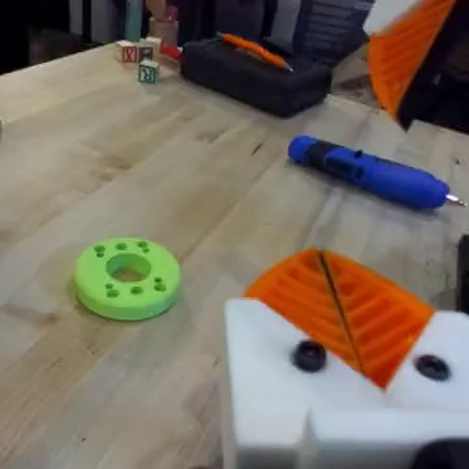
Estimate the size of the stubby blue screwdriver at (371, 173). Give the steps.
True size ≈ 23.3 cm
Edge pixels: (288, 146), (458, 203)
Size in pixels = √((458 − 288)² + (203 − 146)²) = 179 px
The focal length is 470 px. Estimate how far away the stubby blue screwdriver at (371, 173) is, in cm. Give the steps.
Depth = focal length × true size ÷ size in pixels = 470 × 23.3 ÷ 179 = 61.2 cm
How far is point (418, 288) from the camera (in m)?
0.467
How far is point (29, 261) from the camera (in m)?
0.414
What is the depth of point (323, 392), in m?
0.100
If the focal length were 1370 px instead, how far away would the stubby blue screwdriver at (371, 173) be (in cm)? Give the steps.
Depth = focal length × true size ÷ size in pixels = 1370 × 23.3 ÷ 179 = 178.3 cm
